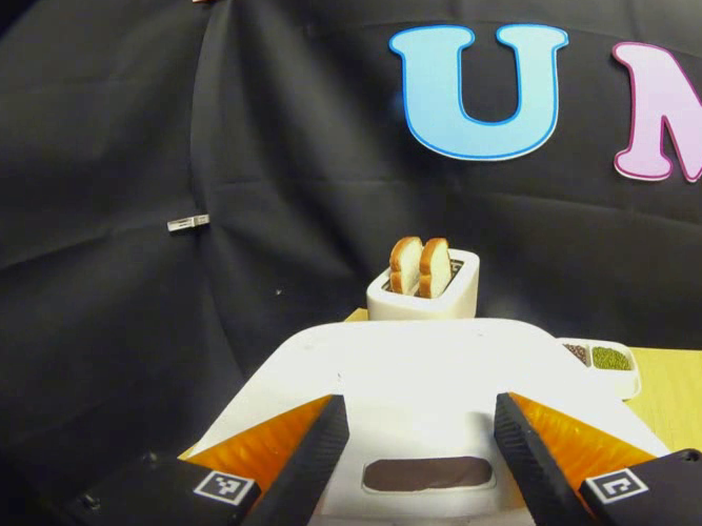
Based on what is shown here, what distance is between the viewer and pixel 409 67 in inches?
20.23

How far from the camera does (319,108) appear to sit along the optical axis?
2.041ft

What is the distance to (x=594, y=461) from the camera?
0.230 ft

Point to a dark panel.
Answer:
[427, 474]

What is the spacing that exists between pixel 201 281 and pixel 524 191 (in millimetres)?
777

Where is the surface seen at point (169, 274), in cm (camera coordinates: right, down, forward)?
(-44.7, 3.0, 74.0)

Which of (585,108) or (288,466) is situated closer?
(288,466)

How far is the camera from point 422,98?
52.9cm

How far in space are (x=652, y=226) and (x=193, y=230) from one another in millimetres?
993

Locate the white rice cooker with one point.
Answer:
[424,380]

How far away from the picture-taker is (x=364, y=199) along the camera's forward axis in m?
0.656

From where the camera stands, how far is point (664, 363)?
1.164ft

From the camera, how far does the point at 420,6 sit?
0.451 m

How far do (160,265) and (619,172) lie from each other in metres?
0.975

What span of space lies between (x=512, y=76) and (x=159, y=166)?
766 millimetres

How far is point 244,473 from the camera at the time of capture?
0.087m

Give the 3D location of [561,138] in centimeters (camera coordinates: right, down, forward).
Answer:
(34.2, -24.3, 44.7)

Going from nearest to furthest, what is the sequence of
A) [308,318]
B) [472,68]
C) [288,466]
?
[288,466]
[472,68]
[308,318]

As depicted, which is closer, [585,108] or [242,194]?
[585,108]
